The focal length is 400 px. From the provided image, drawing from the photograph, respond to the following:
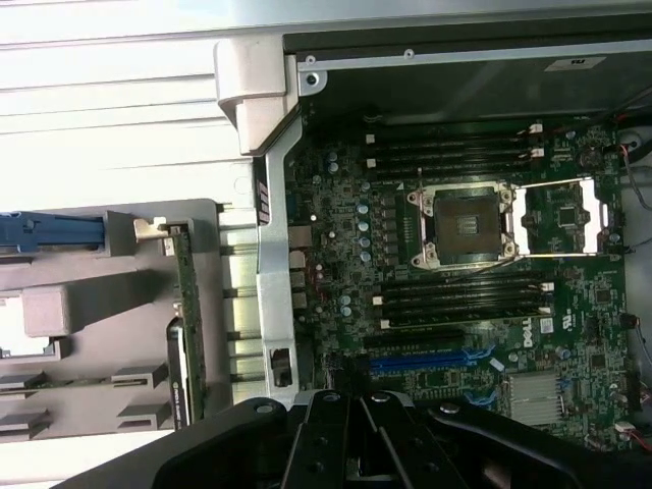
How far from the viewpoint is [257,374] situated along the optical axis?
374 millimetres

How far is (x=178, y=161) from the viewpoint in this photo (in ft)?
1.20

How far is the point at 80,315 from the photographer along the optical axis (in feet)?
0.78

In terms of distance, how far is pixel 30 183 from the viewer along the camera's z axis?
366mm

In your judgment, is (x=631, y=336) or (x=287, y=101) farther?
(x=631, y=336)

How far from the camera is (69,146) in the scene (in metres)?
0.37

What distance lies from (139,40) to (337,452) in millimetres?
405

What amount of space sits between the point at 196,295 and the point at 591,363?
355mm

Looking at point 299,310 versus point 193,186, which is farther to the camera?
point 193,186

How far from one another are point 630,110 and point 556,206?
0.11m

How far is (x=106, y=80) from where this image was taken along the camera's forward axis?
36.4 centimetres

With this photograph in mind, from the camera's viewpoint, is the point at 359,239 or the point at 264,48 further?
the point at 359,239

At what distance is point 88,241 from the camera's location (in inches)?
11.85

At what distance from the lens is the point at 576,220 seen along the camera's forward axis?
0.36 metres

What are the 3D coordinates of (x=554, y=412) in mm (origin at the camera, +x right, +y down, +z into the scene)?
(206, 146, 356)

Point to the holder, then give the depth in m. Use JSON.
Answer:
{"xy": [132, 295], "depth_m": 0.326}

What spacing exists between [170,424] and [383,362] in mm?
202

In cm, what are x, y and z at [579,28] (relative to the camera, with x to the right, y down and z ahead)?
(12.9, -11.2, 20.1)
